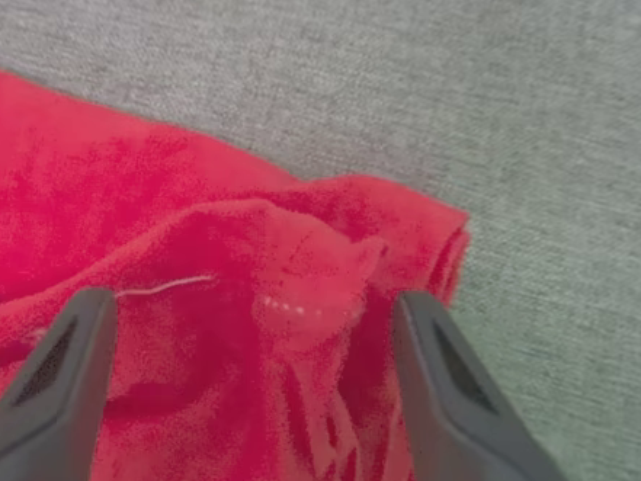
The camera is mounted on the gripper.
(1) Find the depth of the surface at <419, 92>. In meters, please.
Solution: I'd say 0.146 meters.
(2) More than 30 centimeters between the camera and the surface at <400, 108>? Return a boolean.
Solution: false
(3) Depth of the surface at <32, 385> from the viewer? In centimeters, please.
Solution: I'd say 8.4 centimeters.
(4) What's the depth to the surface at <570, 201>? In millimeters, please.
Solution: I'd estimate 143 millimeters.
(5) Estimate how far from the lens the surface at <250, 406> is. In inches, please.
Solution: Approximately 5.1 inches.
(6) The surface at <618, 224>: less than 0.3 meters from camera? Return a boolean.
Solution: true
